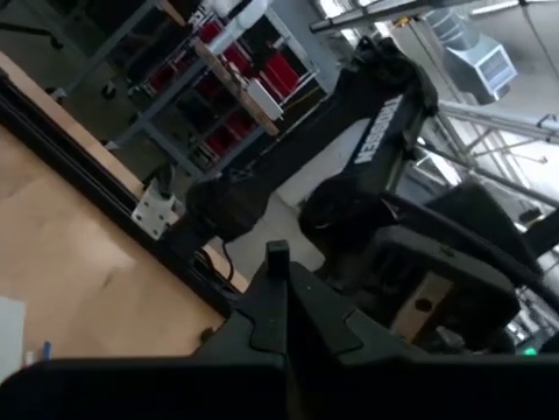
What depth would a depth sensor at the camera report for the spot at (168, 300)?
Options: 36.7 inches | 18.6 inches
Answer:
18.6 inches
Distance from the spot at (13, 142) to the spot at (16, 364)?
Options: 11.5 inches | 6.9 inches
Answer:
11.5 inches
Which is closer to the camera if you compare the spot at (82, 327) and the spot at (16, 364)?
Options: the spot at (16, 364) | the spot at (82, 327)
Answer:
the spot at (16, 364)
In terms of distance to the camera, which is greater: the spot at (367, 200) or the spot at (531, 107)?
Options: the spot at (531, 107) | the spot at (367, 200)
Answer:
the spot at (531, 107)
